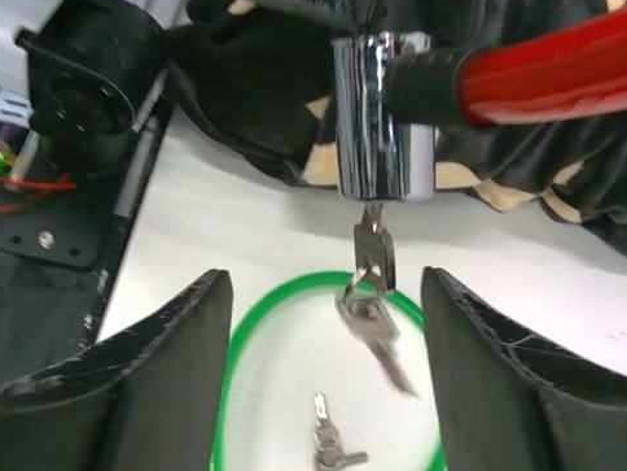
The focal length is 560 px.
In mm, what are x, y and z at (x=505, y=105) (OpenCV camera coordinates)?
(34, -23, 97)

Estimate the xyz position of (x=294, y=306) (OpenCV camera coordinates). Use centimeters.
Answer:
(-1.4, 5.7, 45.0)

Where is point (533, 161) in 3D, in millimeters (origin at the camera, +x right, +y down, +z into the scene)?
(186, -62, 465)

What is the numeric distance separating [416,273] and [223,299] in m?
0.38

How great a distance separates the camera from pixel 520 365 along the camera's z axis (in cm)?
8.3

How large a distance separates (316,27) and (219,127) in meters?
0.12

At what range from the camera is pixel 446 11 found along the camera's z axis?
129 millimetres

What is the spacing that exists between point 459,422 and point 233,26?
15.21 inches

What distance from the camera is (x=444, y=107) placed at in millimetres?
112

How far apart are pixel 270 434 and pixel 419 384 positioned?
0.13m

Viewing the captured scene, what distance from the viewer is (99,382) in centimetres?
7.8

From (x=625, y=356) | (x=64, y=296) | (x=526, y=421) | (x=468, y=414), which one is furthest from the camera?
(x=625, y=356)

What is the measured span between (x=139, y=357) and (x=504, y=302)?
0.47 meters

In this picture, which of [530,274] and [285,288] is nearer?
[285,288]

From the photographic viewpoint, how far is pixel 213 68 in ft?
1.45

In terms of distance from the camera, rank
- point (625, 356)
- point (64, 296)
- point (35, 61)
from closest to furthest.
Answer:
point (35, 61)
point (64, 296)
point (625, 356)

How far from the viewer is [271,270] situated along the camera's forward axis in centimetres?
45.9

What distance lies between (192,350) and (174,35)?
1.379 ft

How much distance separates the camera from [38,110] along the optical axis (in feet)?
1.18

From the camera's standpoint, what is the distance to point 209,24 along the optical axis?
45.1 cm

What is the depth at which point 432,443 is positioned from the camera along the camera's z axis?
0.43 metres

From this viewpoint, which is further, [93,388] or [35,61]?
[35,61]
